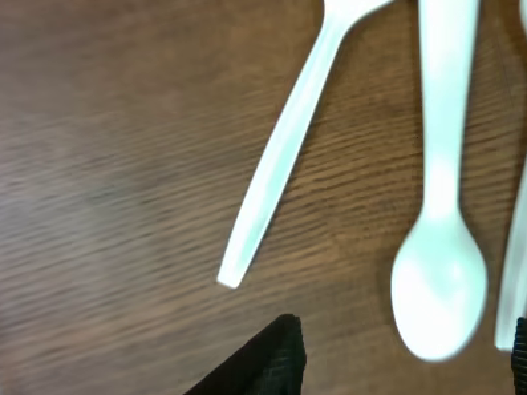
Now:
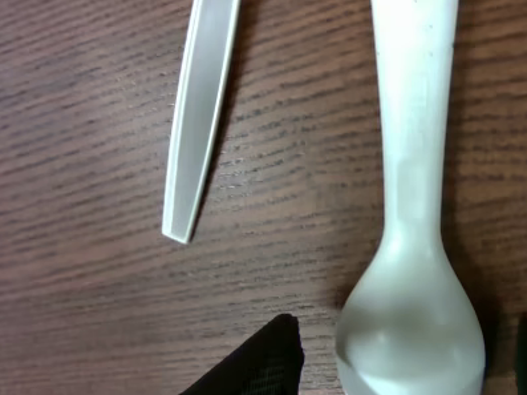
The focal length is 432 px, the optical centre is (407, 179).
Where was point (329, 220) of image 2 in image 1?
[348, 263]
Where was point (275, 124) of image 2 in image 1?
[310, 204]
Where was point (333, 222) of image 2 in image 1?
[351, 264]
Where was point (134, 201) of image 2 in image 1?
[198, 266]
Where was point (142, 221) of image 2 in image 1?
[203, 280]
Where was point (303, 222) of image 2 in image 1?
[329, 267]
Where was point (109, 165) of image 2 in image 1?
[179, 241]
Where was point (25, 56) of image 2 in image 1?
[115, 167]
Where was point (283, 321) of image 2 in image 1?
on the gripper
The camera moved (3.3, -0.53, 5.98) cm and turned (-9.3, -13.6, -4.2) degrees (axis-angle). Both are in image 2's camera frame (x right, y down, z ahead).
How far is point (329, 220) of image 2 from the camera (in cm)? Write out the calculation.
Match in image 1: (348, 263)
Lens distortion: small
Without the rotation = (348, 263) rotated by (9.3, 13.6, 4.2) degrees = (448, 191)
Parallax in x = 448 - 329 = 119 px
Pixels from centre = 448 - 407 = 41 px
Depth = (focal length * move right - pixels from centre * move ahead) / parallax = (432 * 3.3 - 41 * 5.98) / 119 = (1425.6 - 245.18) / 119 = 1180.42 / 119 = 9.9 cm
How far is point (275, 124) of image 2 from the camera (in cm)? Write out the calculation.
Match in image 1: (310, 204)
Lens distortion: small
Without the rotation = (310, 204) rotated by (9.3, 13.6, 4.2) degrees = (415, 130)
Parallax in x = 415 - 275 = 140 px
Pixels from centre = 415 - 407 = 8 px
Depth = (focal length * move right - pixels from centre * move ahead) / parallax = (432 * 3.3 - 8 * 5.98) / 140 = (1425.6 - 47.84) / 140 = 1377.76 / 140 = 9.8 cm
